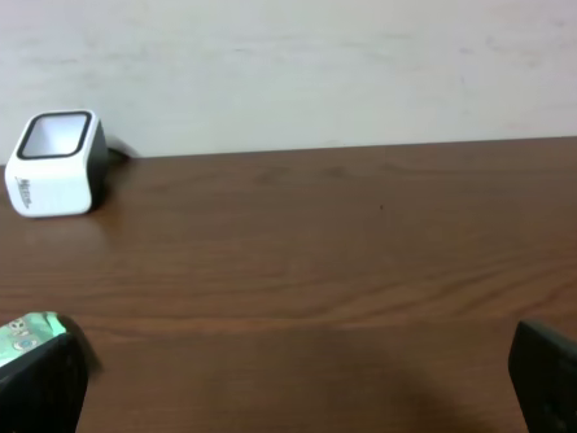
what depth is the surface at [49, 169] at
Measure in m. 0.43
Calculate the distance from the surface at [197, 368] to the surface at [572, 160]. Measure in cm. 52
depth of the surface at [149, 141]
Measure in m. 0.58
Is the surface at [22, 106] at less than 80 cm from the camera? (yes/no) Yes.
